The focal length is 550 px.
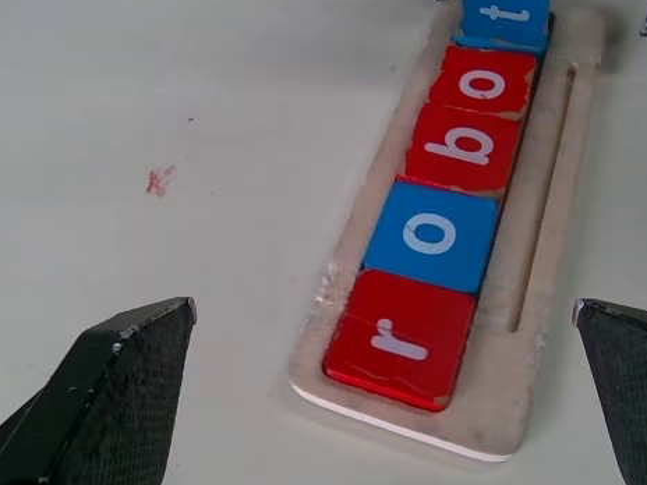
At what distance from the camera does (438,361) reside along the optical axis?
0.427 ft

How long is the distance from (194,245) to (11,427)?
0.10 meters

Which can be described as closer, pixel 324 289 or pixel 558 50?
pixel 324 289

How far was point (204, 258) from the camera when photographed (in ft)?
0.52

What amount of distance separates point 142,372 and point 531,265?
109 mm

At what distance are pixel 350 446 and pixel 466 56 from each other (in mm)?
129

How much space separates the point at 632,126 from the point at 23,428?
0.18 m

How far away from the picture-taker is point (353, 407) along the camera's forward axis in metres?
0.13

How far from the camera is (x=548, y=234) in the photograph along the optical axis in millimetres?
151

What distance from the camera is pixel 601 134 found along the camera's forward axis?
0.17 metres

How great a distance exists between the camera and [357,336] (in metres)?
0.14

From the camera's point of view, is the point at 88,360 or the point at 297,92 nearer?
the point at 88,360

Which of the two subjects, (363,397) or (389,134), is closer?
(363,397)

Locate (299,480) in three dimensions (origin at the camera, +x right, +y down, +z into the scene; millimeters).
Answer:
(-6, 55, 124)

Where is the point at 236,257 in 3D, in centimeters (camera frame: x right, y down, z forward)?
(-2.4, 0.4, 15.7)

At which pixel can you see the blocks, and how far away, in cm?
(452, 177), 15.7 cm

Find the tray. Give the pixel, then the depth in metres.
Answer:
[555,219], 0.154 metres

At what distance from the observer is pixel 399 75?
0.631 ft

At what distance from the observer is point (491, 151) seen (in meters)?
0.16
